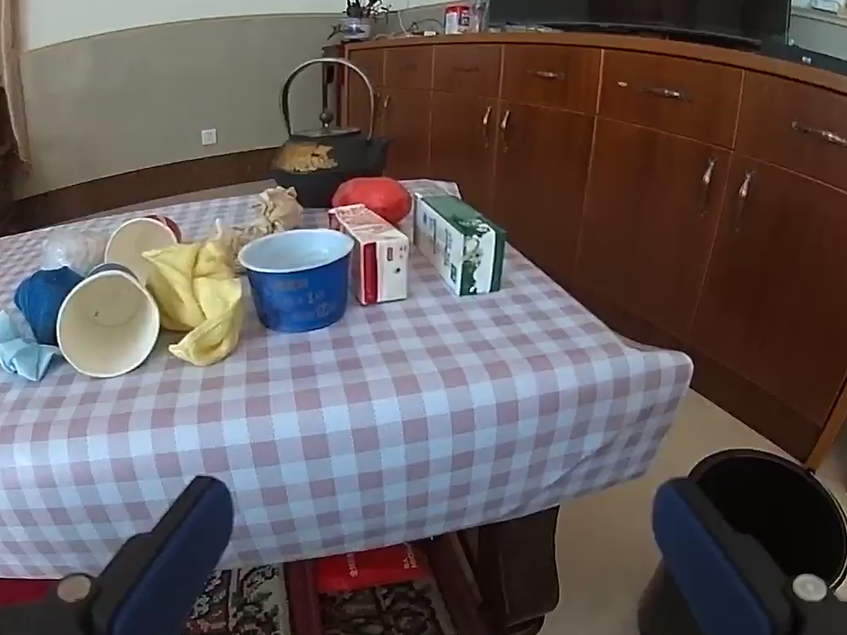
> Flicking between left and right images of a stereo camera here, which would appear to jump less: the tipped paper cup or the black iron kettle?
The black iron kettle
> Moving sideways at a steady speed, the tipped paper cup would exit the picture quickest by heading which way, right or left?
Left
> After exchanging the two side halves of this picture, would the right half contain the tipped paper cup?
Yes
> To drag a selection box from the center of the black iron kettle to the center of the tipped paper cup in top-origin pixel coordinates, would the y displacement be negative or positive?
Positive
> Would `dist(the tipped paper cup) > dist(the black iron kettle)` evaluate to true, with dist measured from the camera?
No
